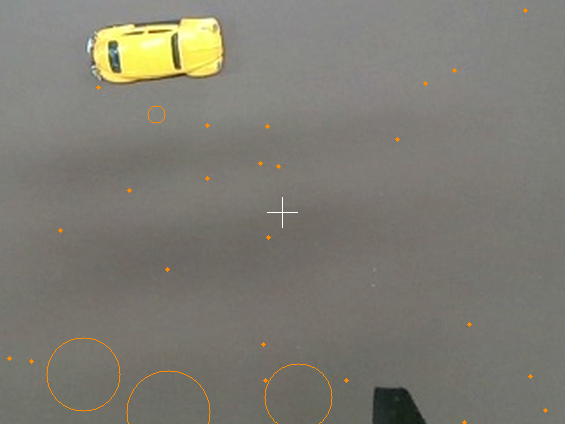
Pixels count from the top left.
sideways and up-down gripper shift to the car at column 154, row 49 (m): left: 0.042 / up: 0.104
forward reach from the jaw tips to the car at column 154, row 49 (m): 0.389
